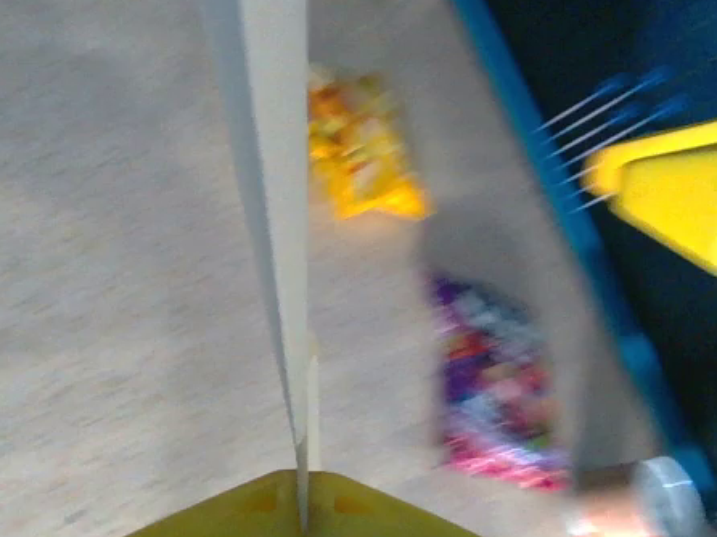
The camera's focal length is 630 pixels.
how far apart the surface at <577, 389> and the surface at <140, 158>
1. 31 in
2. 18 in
2. 18 in
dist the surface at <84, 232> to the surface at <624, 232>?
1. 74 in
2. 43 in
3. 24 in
3. 24 in
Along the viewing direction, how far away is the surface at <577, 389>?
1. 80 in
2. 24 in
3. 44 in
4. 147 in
2. 24 in
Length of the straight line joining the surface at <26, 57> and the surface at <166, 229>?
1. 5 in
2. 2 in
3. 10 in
1. 5 in
